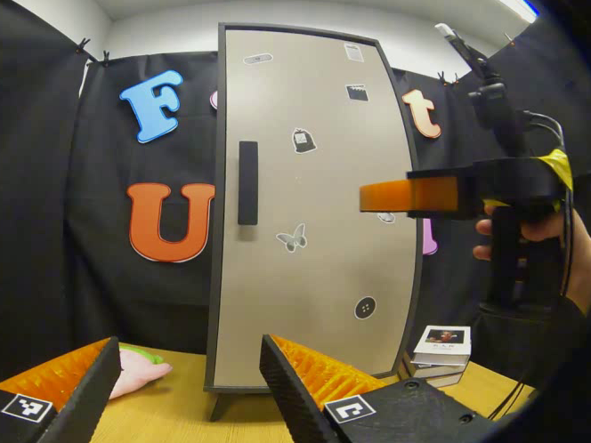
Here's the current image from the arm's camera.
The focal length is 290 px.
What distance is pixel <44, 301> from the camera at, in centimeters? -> About 62.1 centimeters.
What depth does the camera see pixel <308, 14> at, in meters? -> About 1.448 meters from the camera.
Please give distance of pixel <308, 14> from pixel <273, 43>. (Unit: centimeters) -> Estimated: 148.2 centimeters.
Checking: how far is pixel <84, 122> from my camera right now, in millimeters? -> Looks like 786 millimeters.
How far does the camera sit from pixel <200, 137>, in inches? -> Estimated at 36.6 inches.
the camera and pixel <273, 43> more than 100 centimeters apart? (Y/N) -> N.
